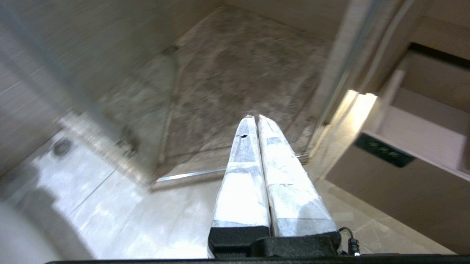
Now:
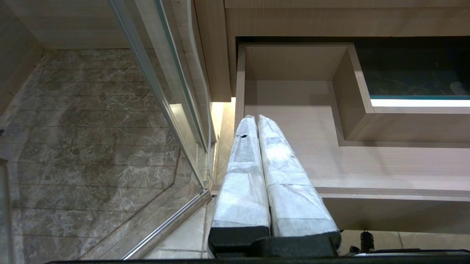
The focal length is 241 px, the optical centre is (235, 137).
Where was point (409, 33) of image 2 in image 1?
out of view
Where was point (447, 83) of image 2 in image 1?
out of view
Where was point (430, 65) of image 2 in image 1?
out of view
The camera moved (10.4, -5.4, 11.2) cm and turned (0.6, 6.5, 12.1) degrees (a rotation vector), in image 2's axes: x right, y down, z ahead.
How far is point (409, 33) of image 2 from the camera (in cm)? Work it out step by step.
In image 1: out of view, so can't triangulate
Estimated depth ≈ 52.6 cm
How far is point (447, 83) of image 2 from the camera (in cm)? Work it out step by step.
In image 1: out of view, so can't triangulate
Estimated depth ≈ 72.1 cm
